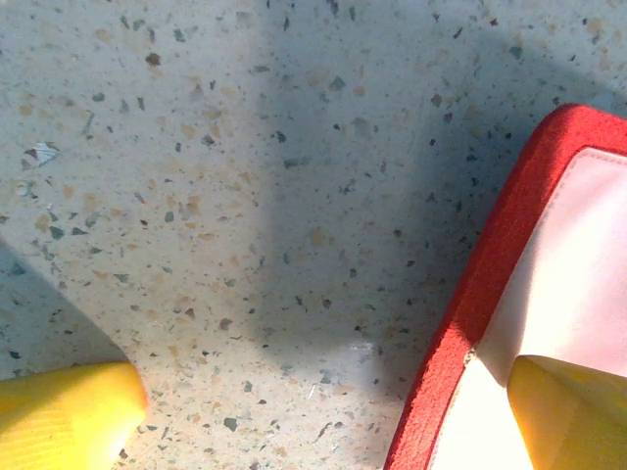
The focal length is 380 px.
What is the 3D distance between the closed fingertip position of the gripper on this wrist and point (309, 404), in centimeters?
1.2

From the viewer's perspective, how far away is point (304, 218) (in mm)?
84

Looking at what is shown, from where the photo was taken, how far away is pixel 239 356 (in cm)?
9.2

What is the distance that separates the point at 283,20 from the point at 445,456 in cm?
11.2

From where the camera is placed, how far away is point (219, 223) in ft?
0.269

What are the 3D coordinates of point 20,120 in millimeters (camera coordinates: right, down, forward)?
(-55, -21, 71)

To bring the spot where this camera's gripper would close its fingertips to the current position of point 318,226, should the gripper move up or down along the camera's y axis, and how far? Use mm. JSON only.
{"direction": "up", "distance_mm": 36}

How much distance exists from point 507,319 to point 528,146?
4.0cm

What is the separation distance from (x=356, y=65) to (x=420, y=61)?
14 mm

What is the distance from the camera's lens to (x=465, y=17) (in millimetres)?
77

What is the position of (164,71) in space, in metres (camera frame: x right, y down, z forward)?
(-0.028, -0.031, 0.072)

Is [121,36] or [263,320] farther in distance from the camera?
[263,320]

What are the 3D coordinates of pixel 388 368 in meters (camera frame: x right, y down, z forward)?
(0.020, 0.035, 0.099)

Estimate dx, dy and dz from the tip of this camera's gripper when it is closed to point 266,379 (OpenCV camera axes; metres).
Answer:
(-0.013, 0.002, 0.002)

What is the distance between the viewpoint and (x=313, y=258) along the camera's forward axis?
87 millimetres

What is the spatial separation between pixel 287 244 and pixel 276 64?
0.123 feet

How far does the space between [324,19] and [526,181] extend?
0.052 meters

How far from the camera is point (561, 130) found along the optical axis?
0.075m

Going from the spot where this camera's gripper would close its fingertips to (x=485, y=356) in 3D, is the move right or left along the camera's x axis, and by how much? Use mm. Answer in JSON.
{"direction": "right", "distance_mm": 40}

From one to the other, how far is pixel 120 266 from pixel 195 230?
1.8 centimetres

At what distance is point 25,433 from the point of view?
0.061 meters

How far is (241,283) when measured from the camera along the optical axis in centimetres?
8.7

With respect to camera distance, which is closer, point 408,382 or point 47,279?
point 47,279

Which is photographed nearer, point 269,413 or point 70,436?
point 70,436

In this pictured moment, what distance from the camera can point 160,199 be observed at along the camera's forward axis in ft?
0.259
